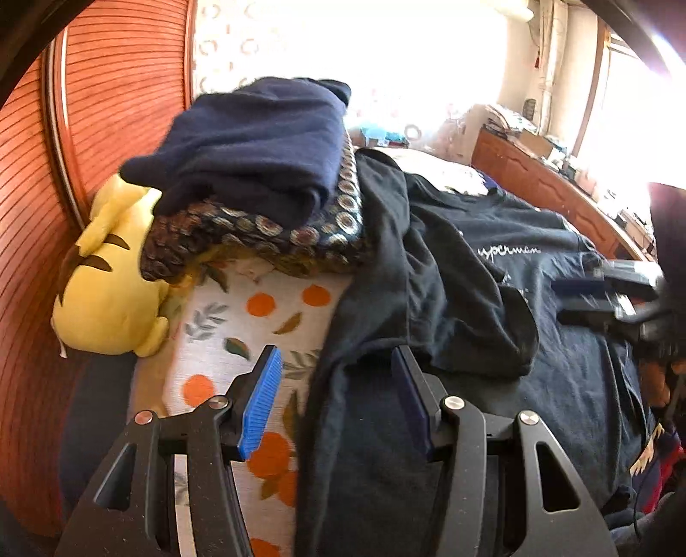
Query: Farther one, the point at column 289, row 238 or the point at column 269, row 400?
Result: The point at column 289, row 238.
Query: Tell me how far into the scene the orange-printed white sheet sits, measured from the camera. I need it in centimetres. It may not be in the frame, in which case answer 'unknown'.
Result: Approx. 15.8 cm.
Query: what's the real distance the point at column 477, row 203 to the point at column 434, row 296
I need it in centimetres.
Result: Approx. 23.0 cm.
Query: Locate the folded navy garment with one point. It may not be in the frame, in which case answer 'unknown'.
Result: column 257, row 145
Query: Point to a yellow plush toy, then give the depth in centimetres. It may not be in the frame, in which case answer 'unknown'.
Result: column 112, row 300, 27.2 cm
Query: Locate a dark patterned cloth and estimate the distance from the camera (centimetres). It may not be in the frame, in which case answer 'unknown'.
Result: column 266, row 231, 14.5 cm
